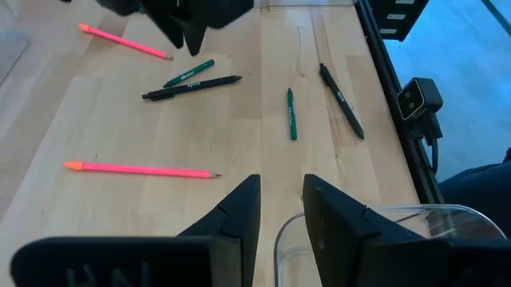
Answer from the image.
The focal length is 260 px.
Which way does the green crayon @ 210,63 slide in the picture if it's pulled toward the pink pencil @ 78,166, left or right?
left
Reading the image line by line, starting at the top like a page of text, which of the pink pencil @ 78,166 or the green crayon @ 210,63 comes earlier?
the green crayon
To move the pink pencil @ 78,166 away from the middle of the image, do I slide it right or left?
left
